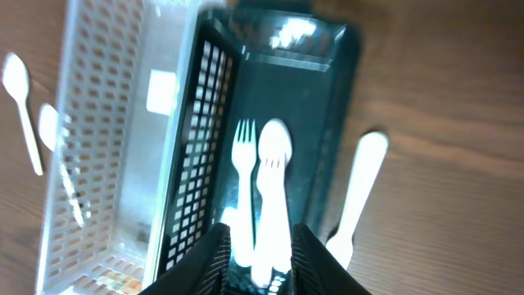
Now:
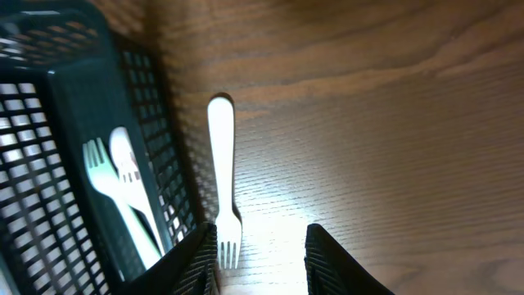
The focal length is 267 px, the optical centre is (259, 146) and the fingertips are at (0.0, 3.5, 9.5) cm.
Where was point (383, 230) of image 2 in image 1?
out of view
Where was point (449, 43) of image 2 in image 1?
out of view
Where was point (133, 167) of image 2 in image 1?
[281, 157]
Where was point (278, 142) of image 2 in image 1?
[403, 189]
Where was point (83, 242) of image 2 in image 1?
[202, 198]
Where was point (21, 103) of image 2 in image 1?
[216, 68]
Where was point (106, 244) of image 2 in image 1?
[210, 209]
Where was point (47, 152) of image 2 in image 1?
[210, 113]
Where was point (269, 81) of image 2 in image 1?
[423, 136]
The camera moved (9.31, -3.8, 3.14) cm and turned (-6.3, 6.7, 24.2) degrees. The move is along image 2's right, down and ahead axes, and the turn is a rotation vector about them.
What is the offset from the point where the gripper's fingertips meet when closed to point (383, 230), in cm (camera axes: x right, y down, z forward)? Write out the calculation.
In image 1: out of view, so can't triangulate
Estimated depth ≈ 25.0 cm
Right of the camera ≈ 11.7 cm
Down from the camera ≈ 8.0 cm
Offset = (right, down, depth) - fingertips = (11.7, 8.0, 25.0) - (0.0, 3.5, 9.5) = (11.7, 4.5, 15.5) cm
Between the fingers? no
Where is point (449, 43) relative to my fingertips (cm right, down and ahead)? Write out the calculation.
In image 1: out of view, so can't triangulate
Estimated depth ≈ 20.9 cm
Right of the camera ≈ 15.1 cm
Down from the camera ≈ -8.1 cm
Offset = (right, down, depth) - fingertips = (15.1, -8.1, 20.9) - (0.0, 3.5, 9.5) = (15.1, -11.6, 11.4) cm
Between the fingers? no
